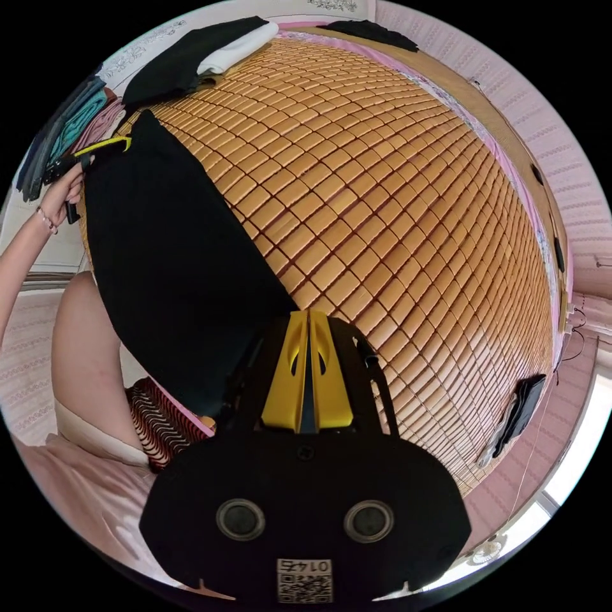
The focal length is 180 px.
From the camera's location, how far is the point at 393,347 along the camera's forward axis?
19.2 centimetres

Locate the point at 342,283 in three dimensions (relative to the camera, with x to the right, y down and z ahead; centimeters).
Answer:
(3.6, -3.0, 18.4)

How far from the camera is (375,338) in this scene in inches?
7.49

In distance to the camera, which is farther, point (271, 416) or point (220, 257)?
point (220, 257)

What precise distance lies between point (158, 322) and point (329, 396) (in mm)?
208

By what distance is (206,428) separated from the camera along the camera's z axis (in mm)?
194

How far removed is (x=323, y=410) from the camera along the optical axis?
0.202ft

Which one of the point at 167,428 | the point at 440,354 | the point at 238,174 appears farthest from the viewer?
the point at 167,428

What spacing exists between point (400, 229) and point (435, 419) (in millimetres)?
283

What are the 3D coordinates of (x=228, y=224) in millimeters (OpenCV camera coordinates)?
(-84, -92, 165)

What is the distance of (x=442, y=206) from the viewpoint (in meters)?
0.182

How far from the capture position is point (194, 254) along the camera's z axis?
164mm

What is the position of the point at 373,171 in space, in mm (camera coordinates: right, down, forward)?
(83, -177, 174)

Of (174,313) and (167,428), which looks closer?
(174,313)

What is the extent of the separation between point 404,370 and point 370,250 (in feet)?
0.487

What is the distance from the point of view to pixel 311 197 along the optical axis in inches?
6.82

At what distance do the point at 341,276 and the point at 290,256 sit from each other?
57 millimetres

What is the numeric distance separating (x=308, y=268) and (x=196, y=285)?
12.0cm

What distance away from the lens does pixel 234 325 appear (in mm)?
175

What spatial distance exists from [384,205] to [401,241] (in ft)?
0.160

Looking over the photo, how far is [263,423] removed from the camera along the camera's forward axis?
5.8 cm

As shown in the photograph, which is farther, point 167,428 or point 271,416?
point 167,428

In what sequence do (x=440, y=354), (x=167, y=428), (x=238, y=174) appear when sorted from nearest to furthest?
(x=238, y=174) → (x=440, y=354) → (x=167, y=428)
